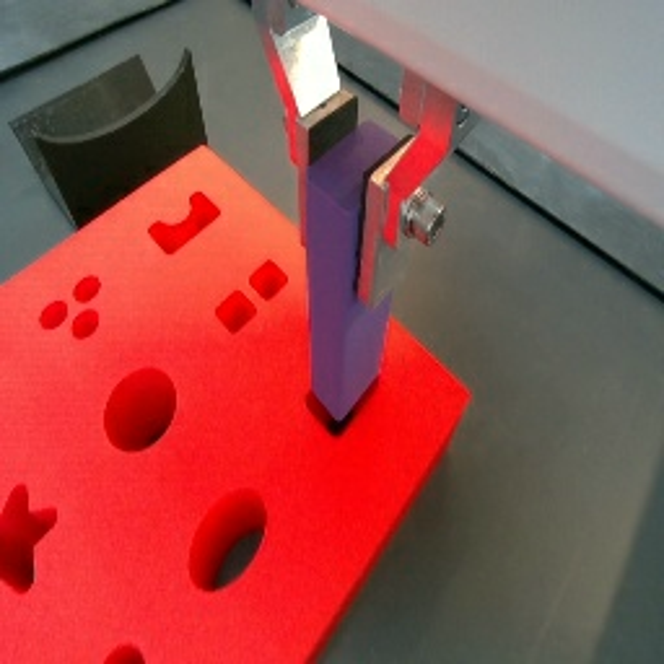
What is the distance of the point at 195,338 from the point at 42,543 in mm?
96

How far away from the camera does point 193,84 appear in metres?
0.32

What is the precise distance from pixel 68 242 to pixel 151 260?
56mm

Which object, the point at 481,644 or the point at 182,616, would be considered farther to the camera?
the point at 481,644

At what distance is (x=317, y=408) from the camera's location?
21.6 cm

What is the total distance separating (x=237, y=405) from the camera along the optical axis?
20.3cm

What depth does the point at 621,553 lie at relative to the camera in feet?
0.73

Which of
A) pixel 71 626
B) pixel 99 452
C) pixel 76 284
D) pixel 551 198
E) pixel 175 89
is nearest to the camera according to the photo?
pixel 71 626

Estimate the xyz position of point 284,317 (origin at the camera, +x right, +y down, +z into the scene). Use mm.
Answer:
(-22, -7, 227)

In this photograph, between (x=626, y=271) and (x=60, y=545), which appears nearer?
(x=60, y=545)

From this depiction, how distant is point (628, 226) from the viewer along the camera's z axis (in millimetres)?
309

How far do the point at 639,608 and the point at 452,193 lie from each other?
24.9 cm

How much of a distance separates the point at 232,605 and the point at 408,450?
9.3 cm

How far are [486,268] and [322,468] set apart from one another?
19.5 cm

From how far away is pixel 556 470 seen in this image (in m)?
0.24

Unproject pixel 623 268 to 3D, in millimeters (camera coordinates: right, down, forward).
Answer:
(233, -39, 313)

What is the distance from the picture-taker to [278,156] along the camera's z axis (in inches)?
14.51

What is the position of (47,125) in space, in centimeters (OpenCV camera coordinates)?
(-23.3, -13.2, 33.9)

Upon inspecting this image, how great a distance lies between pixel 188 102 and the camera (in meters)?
0.32

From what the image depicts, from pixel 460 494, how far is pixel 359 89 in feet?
1.06

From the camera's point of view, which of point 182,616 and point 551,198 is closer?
point 182,616

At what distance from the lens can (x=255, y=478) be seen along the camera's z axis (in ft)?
0.61

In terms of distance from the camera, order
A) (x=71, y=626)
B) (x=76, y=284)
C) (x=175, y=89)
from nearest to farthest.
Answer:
(x=71, y=626), (x=76, y=284), (x=175, y=89)
